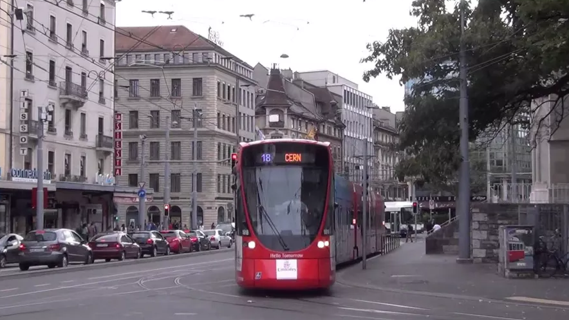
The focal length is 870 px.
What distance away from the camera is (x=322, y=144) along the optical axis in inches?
772

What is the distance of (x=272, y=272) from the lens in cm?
1884

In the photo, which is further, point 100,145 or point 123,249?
point 100,145

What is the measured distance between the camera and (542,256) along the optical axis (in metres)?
23.6

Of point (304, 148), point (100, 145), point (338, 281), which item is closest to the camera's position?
point (304, 148)

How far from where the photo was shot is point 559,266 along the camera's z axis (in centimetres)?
2381

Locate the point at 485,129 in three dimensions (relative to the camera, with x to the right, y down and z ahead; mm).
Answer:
(7570, -1163, 32646)

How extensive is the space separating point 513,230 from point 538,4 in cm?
686

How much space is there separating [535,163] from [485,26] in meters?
14.7

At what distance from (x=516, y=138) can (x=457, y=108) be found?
2050 cm

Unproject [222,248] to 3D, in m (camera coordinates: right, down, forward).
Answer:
(-4.28, 6.13, 59.69)

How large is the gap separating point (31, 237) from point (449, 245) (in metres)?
18.7

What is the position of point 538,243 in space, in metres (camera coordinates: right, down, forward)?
(6.86, 2.26, 23.44)

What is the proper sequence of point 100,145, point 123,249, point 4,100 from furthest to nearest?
point 100,145, point 4,100, point 123,249

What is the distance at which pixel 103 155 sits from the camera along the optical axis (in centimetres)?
6157

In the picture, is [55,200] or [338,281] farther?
[55,200]

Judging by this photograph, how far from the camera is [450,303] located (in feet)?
60.9

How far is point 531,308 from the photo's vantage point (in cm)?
1755

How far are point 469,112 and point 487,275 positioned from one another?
7.39m

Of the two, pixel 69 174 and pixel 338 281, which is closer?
pixel 338 281

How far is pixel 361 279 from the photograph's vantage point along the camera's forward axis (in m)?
24.6

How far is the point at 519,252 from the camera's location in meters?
23.3

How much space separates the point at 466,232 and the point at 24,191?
2859cm
